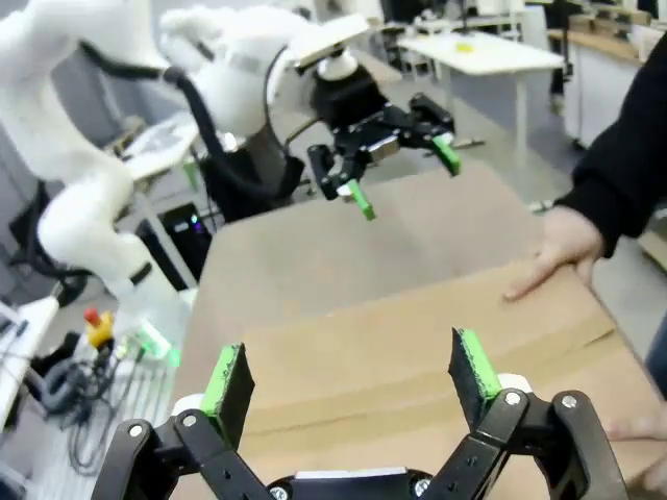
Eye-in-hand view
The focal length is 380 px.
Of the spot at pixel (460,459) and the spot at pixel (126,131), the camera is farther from the spot at pixel (126,131).
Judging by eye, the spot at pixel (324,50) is 0.3 meters from the camera.
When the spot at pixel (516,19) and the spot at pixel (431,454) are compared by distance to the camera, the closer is the spot at pixel (431,454).
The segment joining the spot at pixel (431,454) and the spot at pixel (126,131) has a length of 4.2 meters.
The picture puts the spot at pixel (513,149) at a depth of 2.5 meters.
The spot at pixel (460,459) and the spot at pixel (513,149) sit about 2.9 meters from each other.
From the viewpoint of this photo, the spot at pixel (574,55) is 1.9 meters away.
